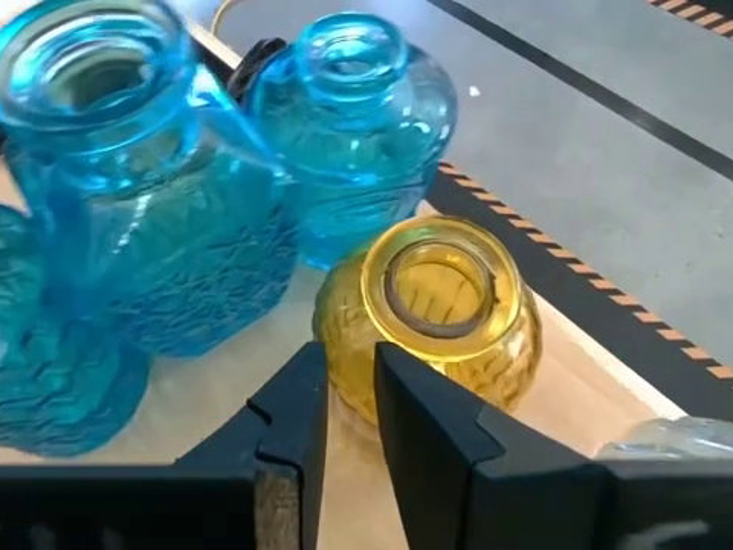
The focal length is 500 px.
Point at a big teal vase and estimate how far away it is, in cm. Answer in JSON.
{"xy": [145, 168], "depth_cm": 11.6}
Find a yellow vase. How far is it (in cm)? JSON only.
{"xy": [428, 292], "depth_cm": 13.5}
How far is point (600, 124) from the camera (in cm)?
154.2
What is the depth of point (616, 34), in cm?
172.5
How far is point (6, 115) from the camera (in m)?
0.10
